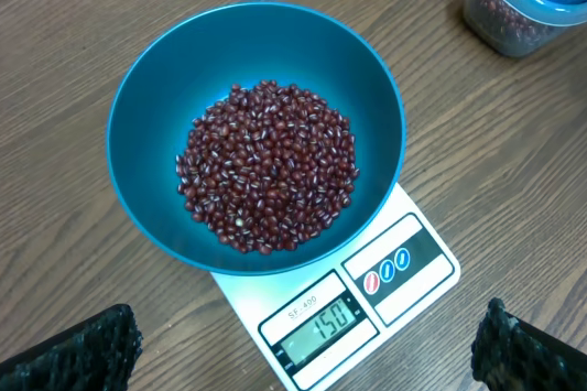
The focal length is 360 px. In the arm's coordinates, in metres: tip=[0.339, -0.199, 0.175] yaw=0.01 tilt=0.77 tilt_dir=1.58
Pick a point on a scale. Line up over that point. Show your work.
Scale: pixel (319, 312)
Where the gripper would land: (309, 319)
Error right in the picture ≈ 0.007 m
Error up in the picture ≈ 0.005 m
Picture right, in the arm's axes = (cos(yaw), sin(yaw)) = (cos(0.01), sin(0.01)) = (1.000, 0.010)
Picture up, in the arm's axes = (-sin(yaw), cos(yaw)) = (-0.010, 1.000)
Move = error right × picture right + error up × picture up = 0.007 × (1.000, 0.010) + 0.005 × (-0.010, 1.000) = (0.007, 0.005) m
Goal = tip + move = (0.339, -0.199) + (0.007, 0.005) = (0.346, -0.194) m
Length of the move = √(0.007² + 0.005²) = 0.009 m
Lined up already (within 0.02 m)? 0.009 < 0.02, so yes
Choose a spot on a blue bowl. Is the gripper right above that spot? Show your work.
Blue bowl: pixel (247, 43)
Where the gripper would land: (309, 319)
Error right in the picture ≈ -0.046 m
Error up in the picture ≈ 0.179 m
Picture right, in the arm's axes = (cos(yaw), sin(yaw)) = (cos(0.01), sin(0.01)) = (1.000, 0.010)
Picture up, in the arm's axes = (-sin(yaw), cos(yaw)) = (-0.010, 1.000)
Move = error right × picture right + error up × picture up = -0.046 × (1.000, 0.010) + 0.179 × (-0.010, 1.000) = (-0.048, 0.179) m
Goal = tip + move = (0.339, -0.199) + (-0.048, 0.179) = (0.291, -0.020) m
Length of the move = √((-0.048)² + 0.179²) = 0.185 m
Lined up (within 0.02 m)? 0.185 ≥ 0.02, so no
